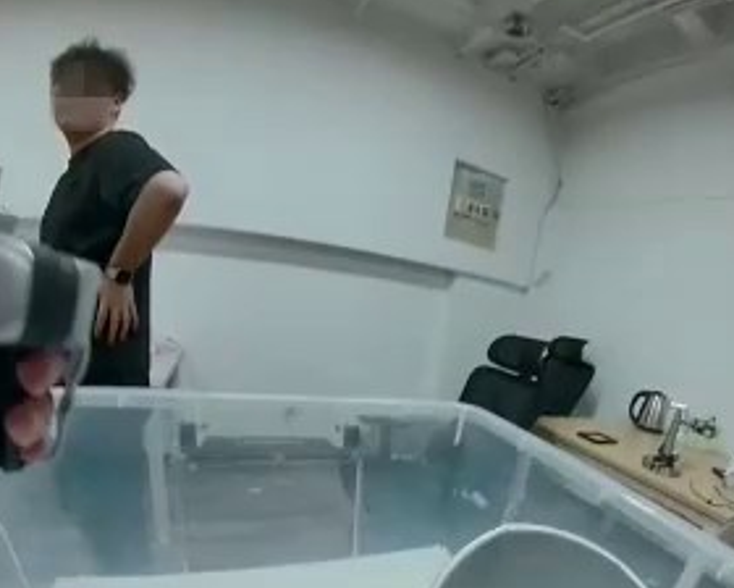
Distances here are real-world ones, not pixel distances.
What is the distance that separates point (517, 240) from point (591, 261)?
0.58 m

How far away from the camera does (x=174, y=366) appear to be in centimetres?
178.7

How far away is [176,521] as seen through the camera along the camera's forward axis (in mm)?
332

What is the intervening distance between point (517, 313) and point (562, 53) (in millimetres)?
1891

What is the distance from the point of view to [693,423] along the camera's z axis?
4.828 feet

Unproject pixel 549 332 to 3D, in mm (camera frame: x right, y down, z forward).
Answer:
(1346, 237, 2762)

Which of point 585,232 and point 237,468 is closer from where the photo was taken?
point 237,468

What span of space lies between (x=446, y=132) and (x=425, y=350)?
4.866 feet

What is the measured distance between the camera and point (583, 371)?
2.13 meters

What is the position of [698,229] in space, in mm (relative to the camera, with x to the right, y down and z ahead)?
(1840, -485, 1865)

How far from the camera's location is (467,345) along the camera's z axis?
2.87 m

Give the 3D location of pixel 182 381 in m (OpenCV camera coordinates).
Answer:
(-1.082, 0.463, 2.205)

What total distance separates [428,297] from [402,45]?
5.426ft

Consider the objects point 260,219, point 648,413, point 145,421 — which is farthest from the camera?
point 260,219

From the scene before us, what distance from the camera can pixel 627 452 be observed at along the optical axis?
1268 mm

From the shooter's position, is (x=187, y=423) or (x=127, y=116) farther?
(x=127, y=116)

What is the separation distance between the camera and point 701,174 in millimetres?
1901

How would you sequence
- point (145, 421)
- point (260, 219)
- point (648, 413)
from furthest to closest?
point (260, 219) → point (648, 413) → point (145, 421)

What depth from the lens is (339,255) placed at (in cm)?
250.1

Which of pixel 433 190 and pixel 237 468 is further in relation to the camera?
pixel 433 190

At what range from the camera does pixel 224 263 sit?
227.7 cm

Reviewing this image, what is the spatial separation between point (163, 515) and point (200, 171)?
2.16 m

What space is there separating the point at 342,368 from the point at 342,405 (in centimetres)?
222.3
